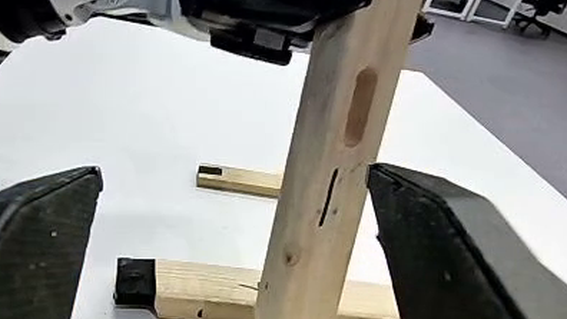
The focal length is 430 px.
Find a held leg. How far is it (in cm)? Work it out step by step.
Location: (351, 76)
Endpoints: (305, 81), (391, 103)
Span in pixels = sqrt((391 - 305)^2 + (103 - 81)^2) = 89 px
Real span ≈ 3.6 cm
Depth = focal length * real span / span in pixels = 430 * 3.6 / 89 = 17.4 cm
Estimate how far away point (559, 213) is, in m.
0.492
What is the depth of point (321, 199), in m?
0.189
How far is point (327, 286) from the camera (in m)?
0.205
